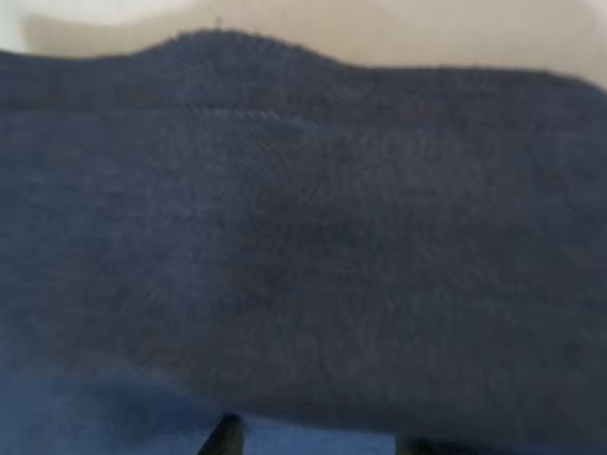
<question>Estimate, in the real 3D scene, the distance from the spot at pixel x=457, y=63 to the spot at pixel x=191, y=21. Give it in m. Round it. Answer in a sentence.</question>
<answer>The distance separating the spot at pixel x=457, y=63 and the spot at pixel x=191, y=21 is roughly 0.06 m.</answer>
<question>Depth reading at the spot at pixel x=117, y=47 (m)? Round it. Answer in a sentence.</question>
<answer>The distance between the lens and the spot at pixel x=117, y=47 is 0.08 m.</answer>
<question>Let me check the distance from the spot at pixel x=482, y=41 to the spot at pixel x=64, y=10. Give it in m. Round it. Answer in a sentence.</question>
<answer>Taking depth into account, the spot at pixel x=482, y=41 and the spot at pixel x=64, y=10 are 0.09 m apart.</answer>
<question>Checking: how far is the spot at pixel x=482, y=41 from my camera right now (m)? Round it. Answer in a sentence.</question>
<answer>The spot at pixel x=482, y=41 has a depth from the camera of 0.07 m.</answer>
